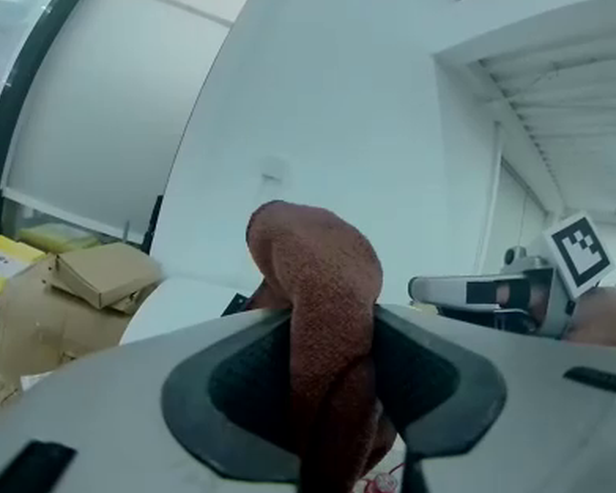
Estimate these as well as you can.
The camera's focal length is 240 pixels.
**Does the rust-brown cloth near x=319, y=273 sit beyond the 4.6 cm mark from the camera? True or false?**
True.

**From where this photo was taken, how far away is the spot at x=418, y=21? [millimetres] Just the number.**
1032

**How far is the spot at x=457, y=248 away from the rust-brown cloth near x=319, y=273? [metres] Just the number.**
1.916

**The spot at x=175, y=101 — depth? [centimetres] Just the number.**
92.9

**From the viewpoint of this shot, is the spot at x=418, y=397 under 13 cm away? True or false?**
True.

